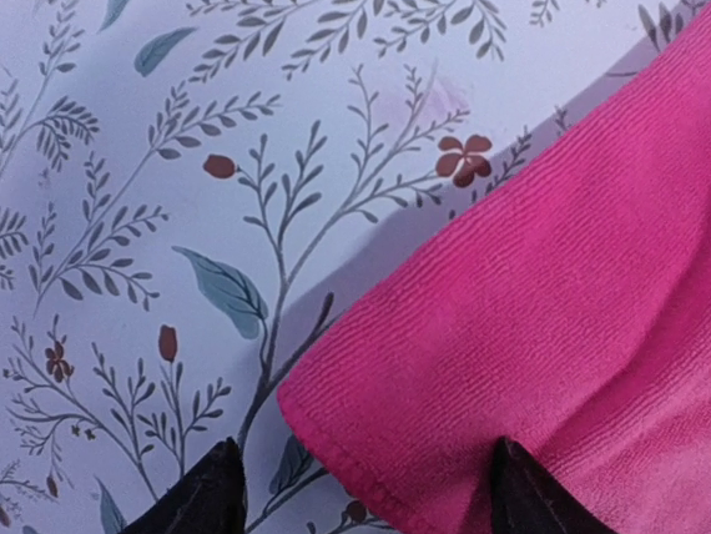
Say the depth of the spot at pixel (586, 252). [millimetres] 88 mm
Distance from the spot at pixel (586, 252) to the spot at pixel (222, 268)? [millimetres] 90 mm
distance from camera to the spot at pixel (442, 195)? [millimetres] 101 mm
